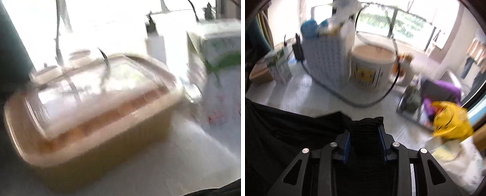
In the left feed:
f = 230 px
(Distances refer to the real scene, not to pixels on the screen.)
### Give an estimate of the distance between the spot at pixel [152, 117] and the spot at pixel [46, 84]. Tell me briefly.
Around 0.118 m, point to point.

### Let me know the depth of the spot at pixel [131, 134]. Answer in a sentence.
I'd estimate 0.191 m.

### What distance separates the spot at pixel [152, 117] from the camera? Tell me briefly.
Approximately 0.187 m.

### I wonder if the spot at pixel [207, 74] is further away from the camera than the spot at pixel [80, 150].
Yep.

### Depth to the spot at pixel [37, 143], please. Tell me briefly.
0.170 m, roughly.

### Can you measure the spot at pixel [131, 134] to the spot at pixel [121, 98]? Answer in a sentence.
They're about 0.034 m apart.

